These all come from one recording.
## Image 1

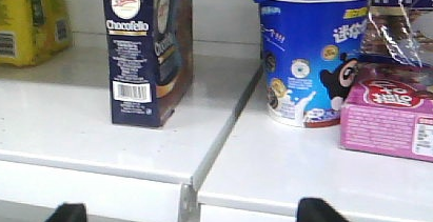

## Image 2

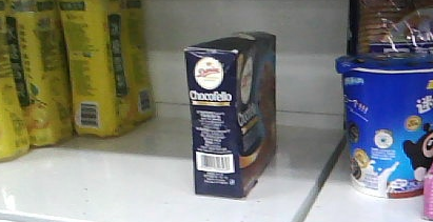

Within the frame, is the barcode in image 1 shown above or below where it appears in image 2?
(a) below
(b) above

b

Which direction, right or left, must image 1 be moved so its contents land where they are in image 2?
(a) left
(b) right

b

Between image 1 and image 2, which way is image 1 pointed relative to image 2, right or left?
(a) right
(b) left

a

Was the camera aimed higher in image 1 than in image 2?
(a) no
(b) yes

a

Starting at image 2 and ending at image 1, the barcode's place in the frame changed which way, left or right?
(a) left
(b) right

a

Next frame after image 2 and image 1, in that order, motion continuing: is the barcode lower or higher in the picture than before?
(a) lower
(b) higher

b

